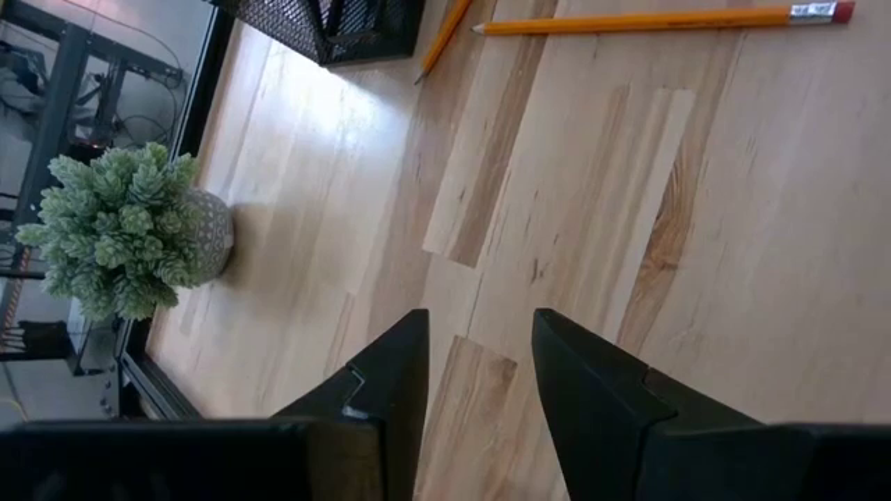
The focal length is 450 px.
Turning the camera which way, left or right, would fail to move the plant toward the centre of the frame?
Right
Suppose a half-photo thumbnail must exclude the plant. Which half, left or right, should it show?
Right
